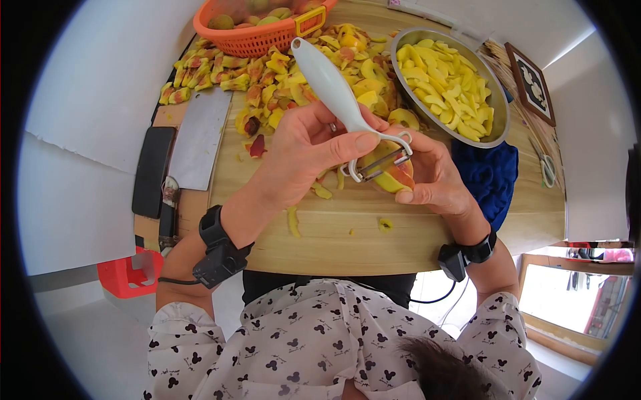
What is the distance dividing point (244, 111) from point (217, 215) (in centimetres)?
18.3

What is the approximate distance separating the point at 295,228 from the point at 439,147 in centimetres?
21.0

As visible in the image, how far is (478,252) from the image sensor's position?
0.23 m

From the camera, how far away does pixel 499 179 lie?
25.7cm

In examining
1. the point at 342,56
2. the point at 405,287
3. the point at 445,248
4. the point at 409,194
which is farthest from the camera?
the point at 405,287

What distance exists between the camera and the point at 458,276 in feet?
0.82

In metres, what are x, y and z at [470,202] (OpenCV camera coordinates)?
(0.178, 0.010, 0.217)

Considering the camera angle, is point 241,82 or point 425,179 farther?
point 241,82

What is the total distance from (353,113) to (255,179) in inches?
4.18

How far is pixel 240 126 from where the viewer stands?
0.27 m

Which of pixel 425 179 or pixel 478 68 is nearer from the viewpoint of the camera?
pixel 425 179

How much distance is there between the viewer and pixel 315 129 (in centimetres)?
18.3

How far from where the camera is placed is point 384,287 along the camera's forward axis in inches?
17.81

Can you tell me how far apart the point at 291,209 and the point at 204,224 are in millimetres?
120

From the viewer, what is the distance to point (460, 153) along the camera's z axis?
0.28m

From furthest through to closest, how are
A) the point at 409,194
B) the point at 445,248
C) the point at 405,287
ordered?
the point at 405,287
the point at 445,248
the point at 409,194

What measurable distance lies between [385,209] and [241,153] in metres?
0.23

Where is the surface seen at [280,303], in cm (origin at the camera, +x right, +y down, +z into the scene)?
(-8.9, 19.2, 32.1)

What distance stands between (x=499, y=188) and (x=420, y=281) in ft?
3.15

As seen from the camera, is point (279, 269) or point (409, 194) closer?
point (409, 194)

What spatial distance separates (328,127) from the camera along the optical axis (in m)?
0.20

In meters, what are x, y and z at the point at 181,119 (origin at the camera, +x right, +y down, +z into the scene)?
(-0.268, -0.138, 0.279)

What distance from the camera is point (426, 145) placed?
0.638 ft
